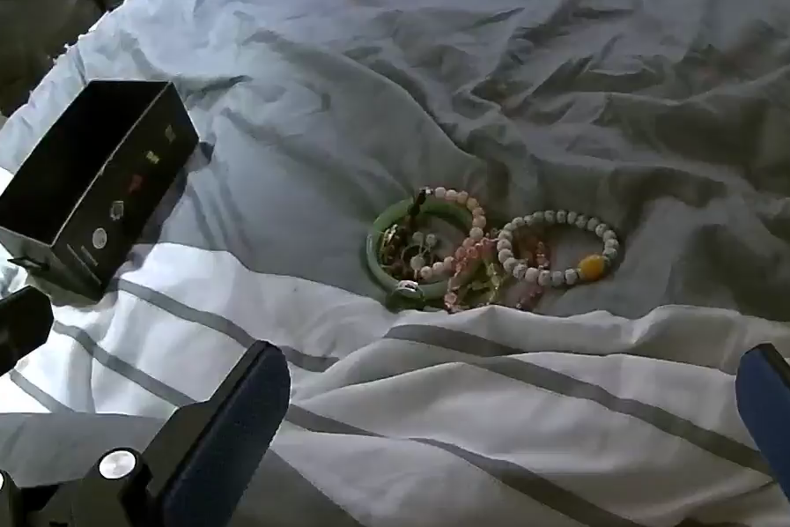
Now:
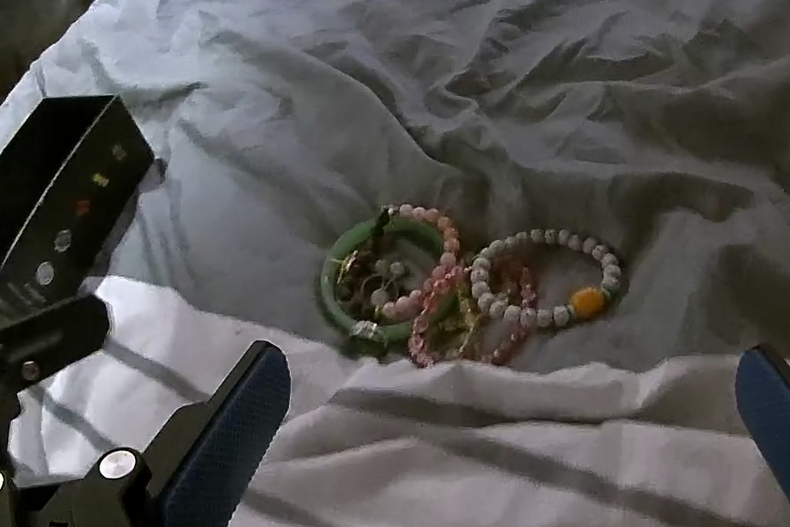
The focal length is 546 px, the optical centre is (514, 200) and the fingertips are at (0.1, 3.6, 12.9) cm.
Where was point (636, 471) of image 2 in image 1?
[633, 389]
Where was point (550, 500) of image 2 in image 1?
[568, 406]
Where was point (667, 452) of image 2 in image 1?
[656, 377]
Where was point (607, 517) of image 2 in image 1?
[612, 421]
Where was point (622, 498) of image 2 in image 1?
[623, 406]
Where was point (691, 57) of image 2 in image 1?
[680, 75]
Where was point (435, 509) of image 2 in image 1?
[477, 416]
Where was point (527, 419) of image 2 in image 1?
[547, 350]
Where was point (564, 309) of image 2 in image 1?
[573, 272]
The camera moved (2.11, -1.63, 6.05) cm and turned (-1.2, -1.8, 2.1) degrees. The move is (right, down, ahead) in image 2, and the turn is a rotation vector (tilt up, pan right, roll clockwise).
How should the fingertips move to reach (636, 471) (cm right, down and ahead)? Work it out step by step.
In image 1: (633, 389)
Lens distortion: too large to triangulate
Depth by eye: about 16.8 cm
Right of the camera: about 4.2 cm
Down from the camera: about 9.3 cm
Offset = (right, down, depth) - fingertips = (4.2, 9.3, 16.8) - (0.1, 3.6, 12.9) = (4.1, 5.7, 3.9) cm
Between the fingers? no
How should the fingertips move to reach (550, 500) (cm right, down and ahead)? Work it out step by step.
In image 1: (568, 406)
Lens distortion: too large to triangulate
Depth by eye: about 16.0 cm
Right of the camera: about 1.2 cm
Down from the camera: about 9.9 cm
Offset = (right, down, depth) - fingertips = (1.2, 9.9, 16.0) - (0.1, 3.6, 12.9) = (1.1, 6.3, 3.1) cm
Between the fingers? no
